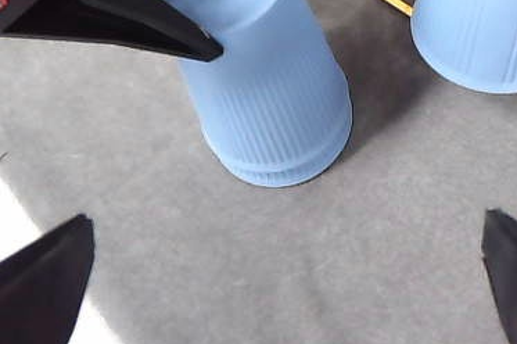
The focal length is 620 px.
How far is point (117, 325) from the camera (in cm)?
32.6
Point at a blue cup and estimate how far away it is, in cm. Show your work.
Location: (272, 101)
Edge pixels: (187, 82), (323, 34)
Size in pixels = √((323 − 187)² + (82 − 34)²) = 144 px
Real size ≈ 6.7 cm
Depth = focal length × real size / size in pixels = 620 × 6.7 / 144 = 28.8 cm
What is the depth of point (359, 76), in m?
0.36
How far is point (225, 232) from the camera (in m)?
0.34
